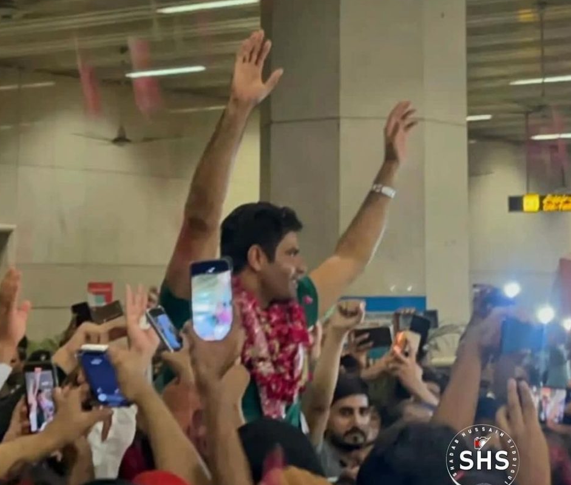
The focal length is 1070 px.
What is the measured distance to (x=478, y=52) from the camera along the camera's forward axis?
1108cm

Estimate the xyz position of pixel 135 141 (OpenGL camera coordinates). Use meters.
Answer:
(-1.86, 1.26, -13.29)

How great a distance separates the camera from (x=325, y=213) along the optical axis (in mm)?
5338

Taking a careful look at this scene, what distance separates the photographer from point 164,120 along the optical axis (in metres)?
13.5

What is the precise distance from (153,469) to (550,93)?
12.3 metres

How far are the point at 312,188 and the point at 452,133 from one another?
0.80 meters

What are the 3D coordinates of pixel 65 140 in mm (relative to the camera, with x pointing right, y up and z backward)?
(-2614, 1210, -12721)

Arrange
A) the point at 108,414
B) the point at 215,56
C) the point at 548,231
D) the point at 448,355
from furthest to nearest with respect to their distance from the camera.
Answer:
1. the point at 548,231
2. the point at 215,56
3. the point at 448,355
4. the point at 108,414

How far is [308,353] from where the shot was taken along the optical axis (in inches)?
104

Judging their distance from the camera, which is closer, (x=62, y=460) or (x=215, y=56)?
(x=62, y=460)

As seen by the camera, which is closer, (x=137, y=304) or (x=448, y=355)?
(x=137, y=304)

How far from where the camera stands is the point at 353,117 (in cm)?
531

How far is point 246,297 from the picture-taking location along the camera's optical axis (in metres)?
2.30

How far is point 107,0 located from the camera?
9.26 m

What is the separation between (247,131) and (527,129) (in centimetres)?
454

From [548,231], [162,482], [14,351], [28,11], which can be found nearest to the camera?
[162,482]

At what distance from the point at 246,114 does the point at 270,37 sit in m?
3.48

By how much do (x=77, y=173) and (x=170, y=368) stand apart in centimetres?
1121

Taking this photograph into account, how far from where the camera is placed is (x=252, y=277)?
2.34 metres

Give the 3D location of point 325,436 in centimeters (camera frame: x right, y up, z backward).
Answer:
(11, -55, -305)

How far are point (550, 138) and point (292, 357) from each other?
585 inches

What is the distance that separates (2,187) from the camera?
1214cm

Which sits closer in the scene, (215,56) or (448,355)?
(448,355)
